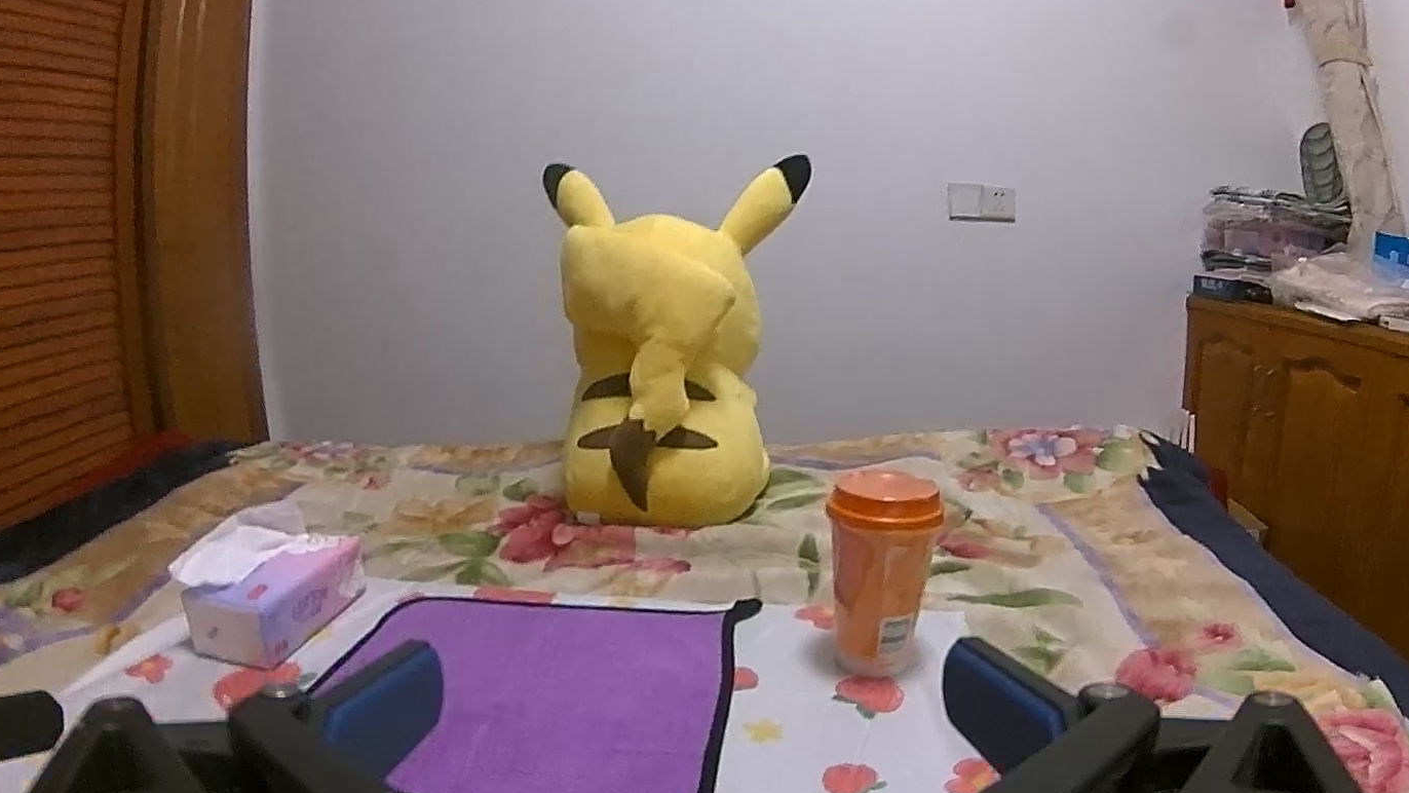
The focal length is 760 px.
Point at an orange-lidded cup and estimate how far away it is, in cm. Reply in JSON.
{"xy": [884, 514], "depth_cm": 48.2}
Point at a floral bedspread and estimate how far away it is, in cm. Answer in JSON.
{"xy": [1061, 565], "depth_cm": 71.5}
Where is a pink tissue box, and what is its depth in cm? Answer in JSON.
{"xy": [257, 620], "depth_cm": 49.4}
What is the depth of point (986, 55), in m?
1.571
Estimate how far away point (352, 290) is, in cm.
188.6
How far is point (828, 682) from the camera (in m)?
0.515
